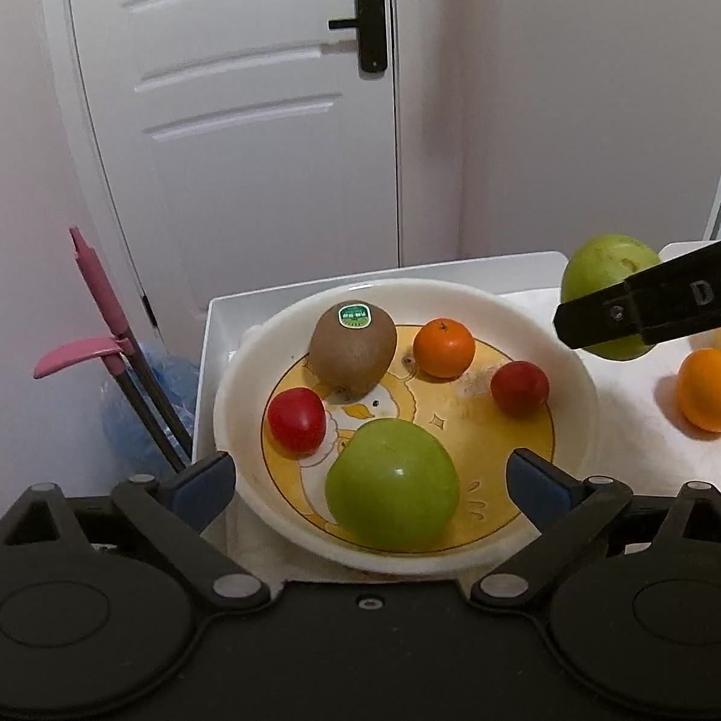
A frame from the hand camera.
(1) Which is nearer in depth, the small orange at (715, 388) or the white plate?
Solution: The small orange.
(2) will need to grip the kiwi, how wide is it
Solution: ~4.8 centimeters.
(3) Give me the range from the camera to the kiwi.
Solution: ~25.5 centimeters.
